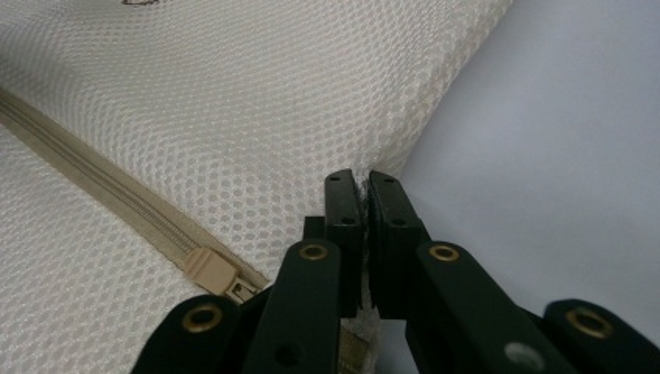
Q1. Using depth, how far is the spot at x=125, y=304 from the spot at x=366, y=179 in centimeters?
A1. 8.2

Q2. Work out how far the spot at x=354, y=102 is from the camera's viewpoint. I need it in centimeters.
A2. 13.1

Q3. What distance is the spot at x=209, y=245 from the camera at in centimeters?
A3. 10.5

